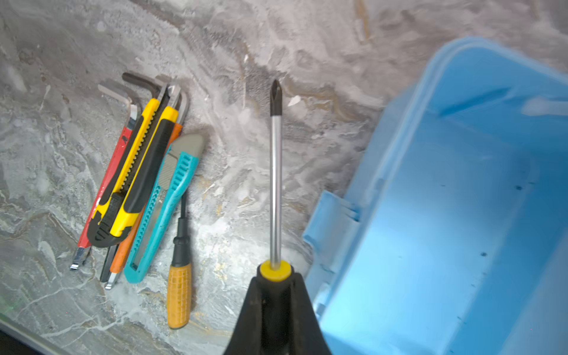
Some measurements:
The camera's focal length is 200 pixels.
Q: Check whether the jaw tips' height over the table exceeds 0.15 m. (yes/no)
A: no
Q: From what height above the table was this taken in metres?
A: about 0.195 m
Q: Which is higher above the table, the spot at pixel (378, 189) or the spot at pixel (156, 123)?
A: the spot at pixel (378, 189)
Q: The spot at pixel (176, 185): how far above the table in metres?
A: about 0.018 m
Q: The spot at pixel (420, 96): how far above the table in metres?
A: about 0.072 m
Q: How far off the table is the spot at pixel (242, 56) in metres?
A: about 0.000 m
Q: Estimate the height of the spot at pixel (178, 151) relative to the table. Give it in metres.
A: about 0.019 m
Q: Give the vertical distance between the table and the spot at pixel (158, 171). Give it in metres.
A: about 0.016 m
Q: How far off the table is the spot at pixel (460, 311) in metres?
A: about 0.000 m
